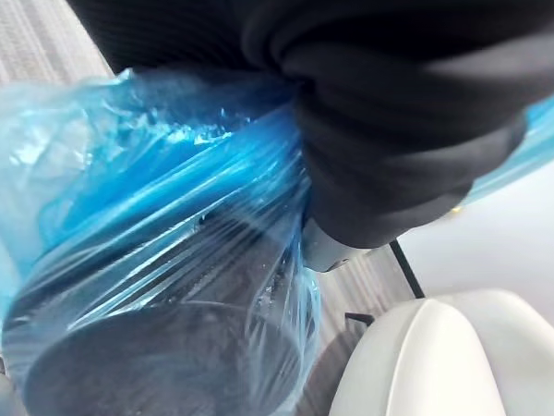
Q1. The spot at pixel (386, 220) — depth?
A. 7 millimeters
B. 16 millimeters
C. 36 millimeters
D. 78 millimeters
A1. D

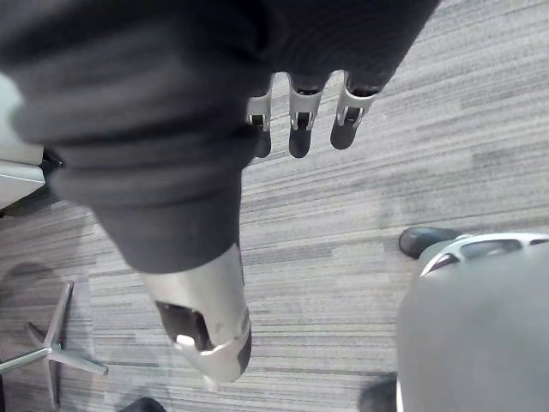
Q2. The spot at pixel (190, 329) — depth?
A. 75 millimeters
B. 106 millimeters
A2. A

